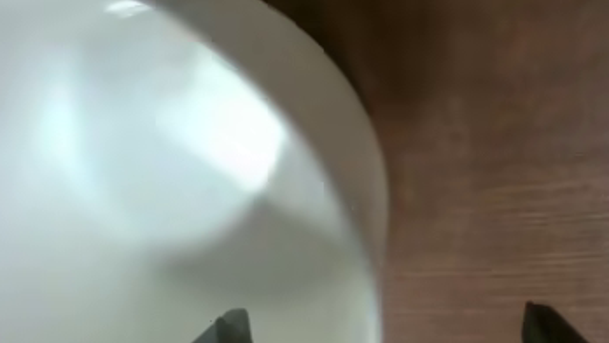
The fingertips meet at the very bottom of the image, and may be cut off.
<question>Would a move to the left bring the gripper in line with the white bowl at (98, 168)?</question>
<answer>yep</answer>
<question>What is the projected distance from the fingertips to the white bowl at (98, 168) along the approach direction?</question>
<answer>Close to 6.6 centimetres.</answer>
